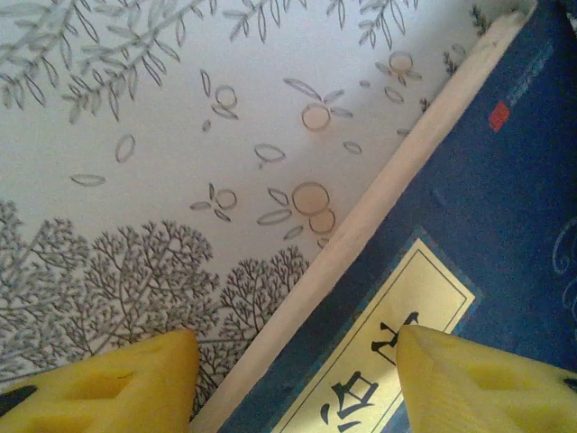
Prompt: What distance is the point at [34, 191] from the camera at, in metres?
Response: 0.086 m, roughly.

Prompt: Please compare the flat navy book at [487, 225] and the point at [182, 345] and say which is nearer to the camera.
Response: Going with the point at [182, 345].

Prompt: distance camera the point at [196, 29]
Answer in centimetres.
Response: It's 9.4 cm away.

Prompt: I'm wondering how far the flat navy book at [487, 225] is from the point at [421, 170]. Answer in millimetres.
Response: Best guess: 29 mm.

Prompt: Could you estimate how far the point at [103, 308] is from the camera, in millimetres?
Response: The depth is 90 mm.

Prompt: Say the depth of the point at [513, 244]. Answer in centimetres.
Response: Approximately 11.0 cm.

